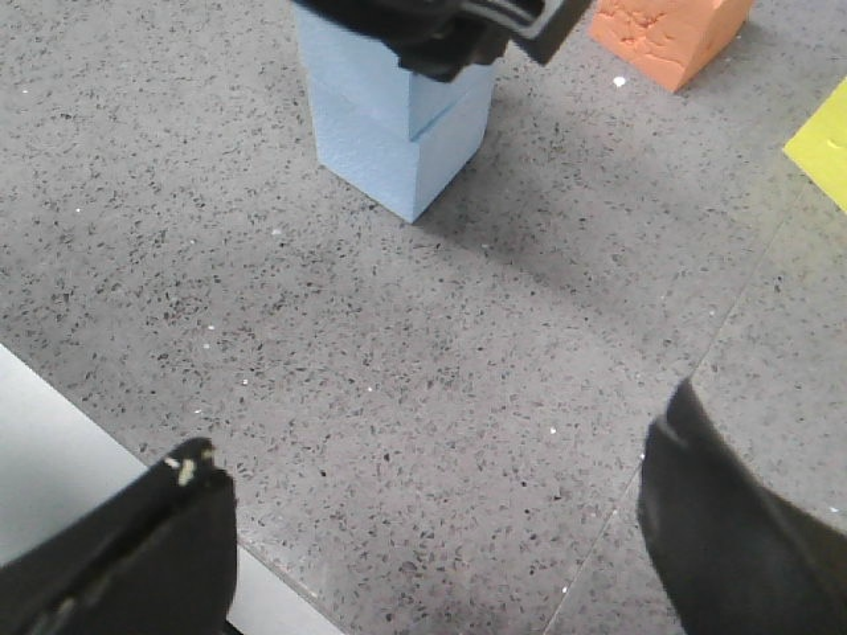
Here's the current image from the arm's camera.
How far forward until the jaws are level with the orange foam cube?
26.1 cm in the pointing direction.
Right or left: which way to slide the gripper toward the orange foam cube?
From what I can see, right.
